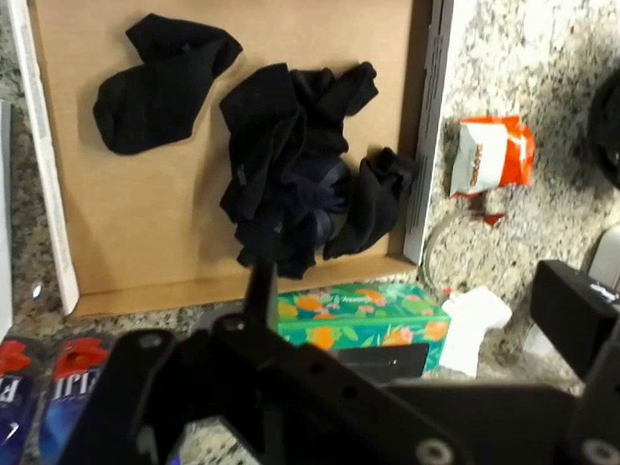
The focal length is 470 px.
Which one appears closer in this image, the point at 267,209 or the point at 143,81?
the point at 143,81

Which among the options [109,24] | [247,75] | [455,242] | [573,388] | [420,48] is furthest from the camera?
[573,388]

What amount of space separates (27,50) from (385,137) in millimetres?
357

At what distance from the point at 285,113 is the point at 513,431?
408 millimetres

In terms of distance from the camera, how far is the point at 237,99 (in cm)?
46.9

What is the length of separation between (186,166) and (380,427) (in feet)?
1.48

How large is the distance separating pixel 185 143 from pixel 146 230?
0.10 metres

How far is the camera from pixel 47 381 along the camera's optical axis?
467mm

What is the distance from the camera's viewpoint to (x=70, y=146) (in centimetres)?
45.0

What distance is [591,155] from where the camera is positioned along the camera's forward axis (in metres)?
0.67

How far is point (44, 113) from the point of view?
0.42 metres

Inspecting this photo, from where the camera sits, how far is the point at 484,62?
22.11 inches

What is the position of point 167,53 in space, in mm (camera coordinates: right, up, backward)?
(-130, 164, -437)

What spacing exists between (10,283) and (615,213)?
0.82 m

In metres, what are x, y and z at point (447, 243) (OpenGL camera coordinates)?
(0.188, -0.015, -0.641)

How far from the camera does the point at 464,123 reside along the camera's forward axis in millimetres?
564

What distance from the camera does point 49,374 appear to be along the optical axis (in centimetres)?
47.5

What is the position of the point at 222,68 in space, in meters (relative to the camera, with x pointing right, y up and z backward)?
(-0.083, 0.156, -0.452)

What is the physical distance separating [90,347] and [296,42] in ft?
1.24

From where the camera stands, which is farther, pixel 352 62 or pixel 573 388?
pixel 573 388

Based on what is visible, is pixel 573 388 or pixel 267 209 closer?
pixel 267 209

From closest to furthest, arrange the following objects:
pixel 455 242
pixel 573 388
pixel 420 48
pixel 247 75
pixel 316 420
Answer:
pixel 316 420
pixel 247 75
pixel 420 48
pixel 455 242
pixel 573 388

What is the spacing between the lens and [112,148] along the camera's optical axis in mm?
450
